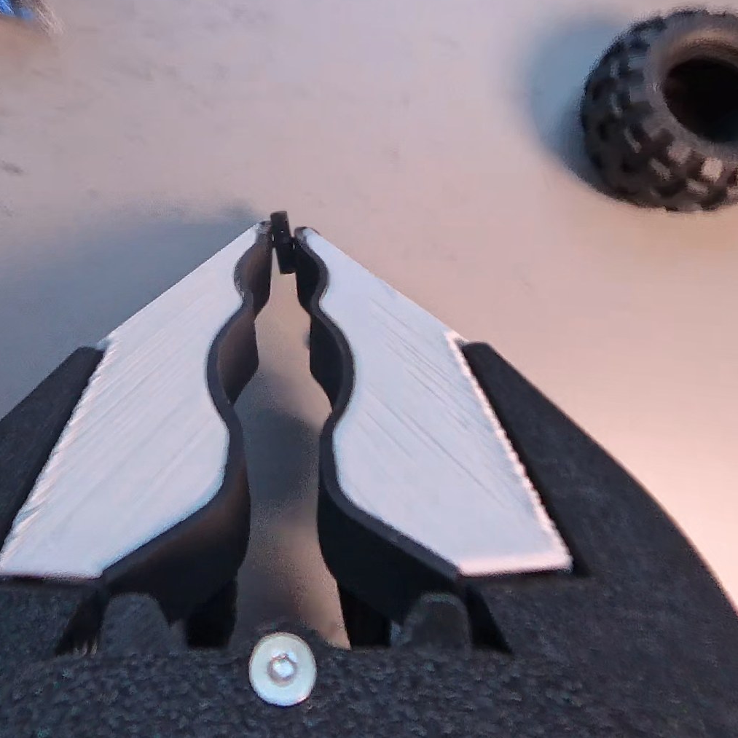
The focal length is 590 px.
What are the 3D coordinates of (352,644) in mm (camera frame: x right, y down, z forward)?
(-7, 66, 155)

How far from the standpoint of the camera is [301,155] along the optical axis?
0.16 metres

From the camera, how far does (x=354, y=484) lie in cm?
7.6

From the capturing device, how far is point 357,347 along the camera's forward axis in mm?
97

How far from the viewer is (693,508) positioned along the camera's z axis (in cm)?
17.4

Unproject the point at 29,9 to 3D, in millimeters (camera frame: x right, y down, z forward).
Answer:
(-98, -103, 144)

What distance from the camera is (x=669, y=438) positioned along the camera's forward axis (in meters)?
0.17

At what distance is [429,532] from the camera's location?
2.85 inches

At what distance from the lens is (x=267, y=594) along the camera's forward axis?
152 mm

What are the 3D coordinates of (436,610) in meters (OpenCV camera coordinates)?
(0.006, 0.024, 0.065)

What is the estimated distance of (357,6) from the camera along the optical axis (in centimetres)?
16.7

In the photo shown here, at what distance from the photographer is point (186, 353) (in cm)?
9.1
